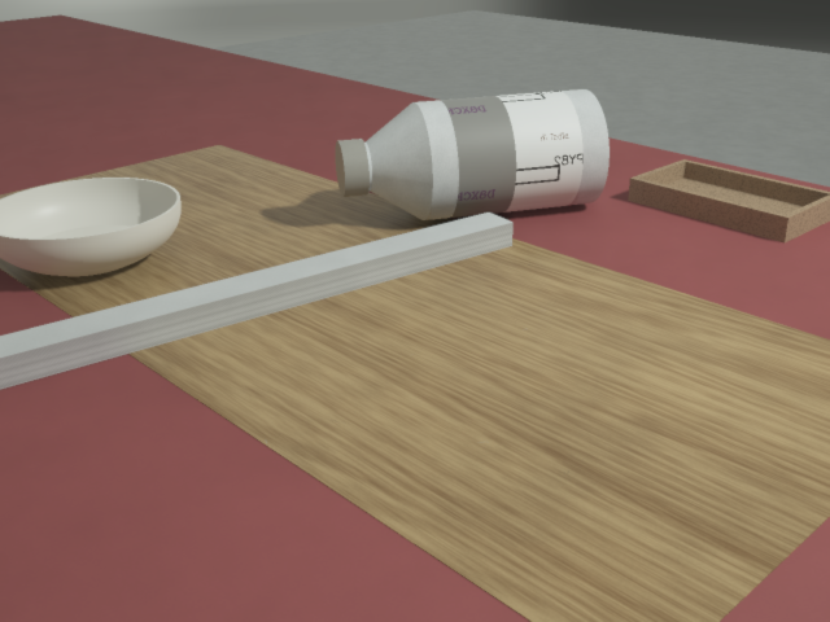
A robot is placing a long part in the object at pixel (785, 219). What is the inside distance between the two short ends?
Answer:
about 9.1 cm
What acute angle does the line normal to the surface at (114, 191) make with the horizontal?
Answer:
about 11 degrees
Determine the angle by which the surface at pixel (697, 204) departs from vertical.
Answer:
about 0 degrees
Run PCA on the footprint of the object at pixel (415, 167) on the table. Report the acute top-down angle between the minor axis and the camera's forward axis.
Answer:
about 14 degrees
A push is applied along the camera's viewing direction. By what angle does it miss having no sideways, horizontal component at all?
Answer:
about 65 degrees
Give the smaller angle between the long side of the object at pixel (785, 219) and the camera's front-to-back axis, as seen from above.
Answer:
about 41 degrees
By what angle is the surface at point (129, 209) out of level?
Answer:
about 50 degrees
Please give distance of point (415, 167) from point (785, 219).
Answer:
about 18.9 cm
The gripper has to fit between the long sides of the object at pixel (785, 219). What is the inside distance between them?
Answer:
about 4.7 cm
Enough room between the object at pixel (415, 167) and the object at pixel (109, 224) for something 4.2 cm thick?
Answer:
yes
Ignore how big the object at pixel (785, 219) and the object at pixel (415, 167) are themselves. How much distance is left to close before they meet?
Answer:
about 2.5 cm
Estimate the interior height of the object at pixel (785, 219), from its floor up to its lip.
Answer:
about 1.0 cm
